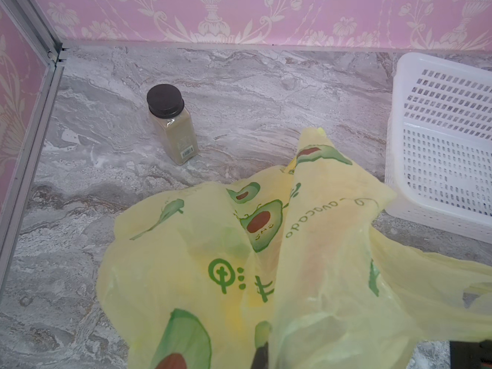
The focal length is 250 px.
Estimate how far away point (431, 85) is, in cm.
44.0
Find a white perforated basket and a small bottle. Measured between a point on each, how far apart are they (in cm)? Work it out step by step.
White perforated basket: pixel (470, 116), depth ≈ 46.1 cm
Small bottle: pixel (170, 116), depth ≈ 31.9 cm
Difference across the image ≈ 49.8 cm
Depth difference = 46.1 − 31.9 = 14.2 cm
Total distance = √(difference across the image² + depth difference²) = √(49.8² + 14.2²) = 51.8 cm
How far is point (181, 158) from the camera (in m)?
0.39
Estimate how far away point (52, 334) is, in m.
0.30
